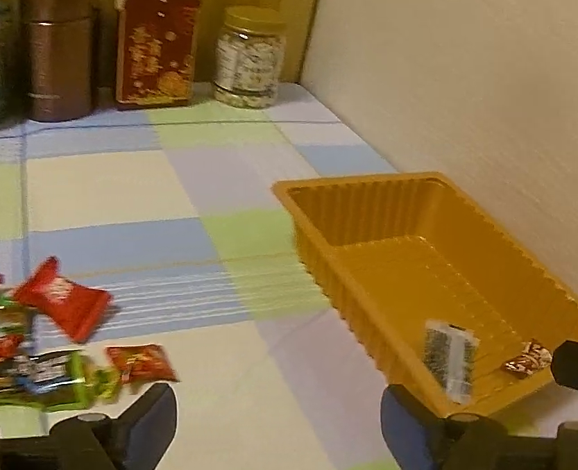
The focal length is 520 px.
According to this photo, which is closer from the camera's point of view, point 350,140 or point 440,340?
point 440,340

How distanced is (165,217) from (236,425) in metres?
0.243

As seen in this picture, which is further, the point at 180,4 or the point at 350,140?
the point at 350,140

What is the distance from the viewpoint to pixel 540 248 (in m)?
0.492

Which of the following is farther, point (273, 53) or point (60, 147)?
point (273, 53)

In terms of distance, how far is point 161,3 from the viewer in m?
0.608

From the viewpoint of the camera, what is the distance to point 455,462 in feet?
0.260

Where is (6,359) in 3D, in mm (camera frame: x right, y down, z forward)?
(-187, 80, 300)

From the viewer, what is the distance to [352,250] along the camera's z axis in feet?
1.684

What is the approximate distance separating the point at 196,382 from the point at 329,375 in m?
0.100

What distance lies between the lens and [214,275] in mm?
447

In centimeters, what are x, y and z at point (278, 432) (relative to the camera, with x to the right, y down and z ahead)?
(-0.7, 13.1, 32.8)

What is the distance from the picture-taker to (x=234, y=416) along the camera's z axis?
33.4 cm

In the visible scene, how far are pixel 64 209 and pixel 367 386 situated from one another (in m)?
0.334

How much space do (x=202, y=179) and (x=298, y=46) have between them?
0.392m

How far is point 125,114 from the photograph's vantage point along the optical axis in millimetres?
675

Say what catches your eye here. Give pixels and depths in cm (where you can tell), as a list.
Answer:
- small red packet (142, 362): 33.7 cm
- long green-and-dark packet (31, 384): 30.1 cm
- small red sweet (527, 360)
- table (225, 259): 46.6 cm
- pale striped packet (449, 351): 38.6 cm

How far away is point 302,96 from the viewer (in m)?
0.834
